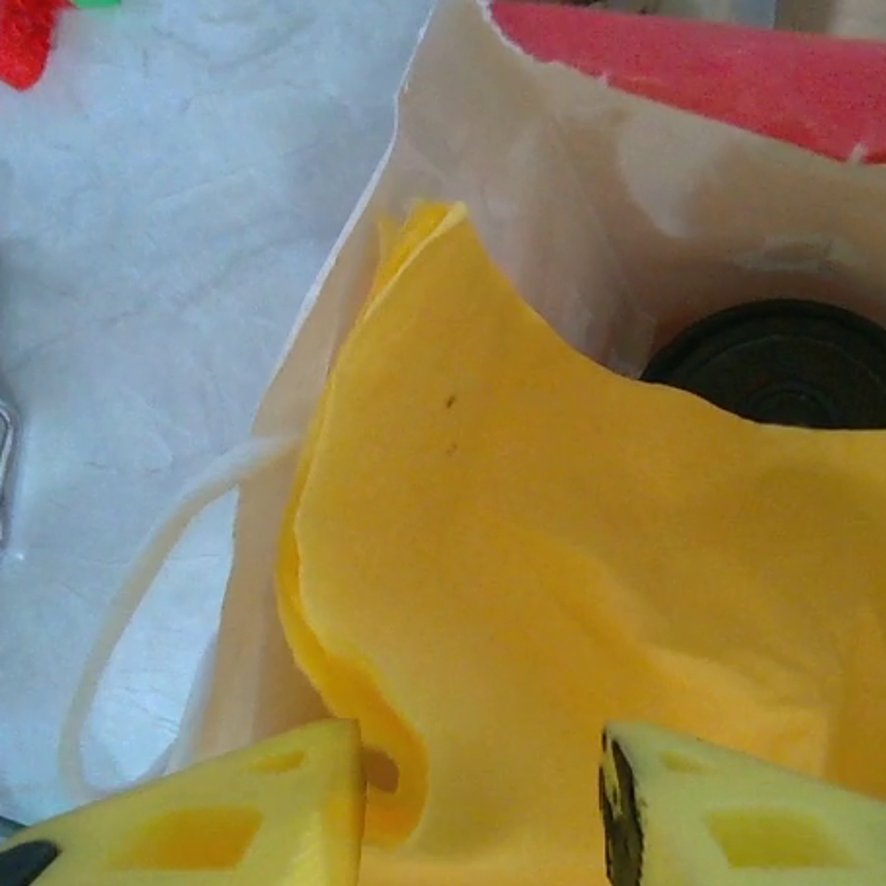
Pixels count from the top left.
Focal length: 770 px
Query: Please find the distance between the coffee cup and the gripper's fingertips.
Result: 15.7 centimetres
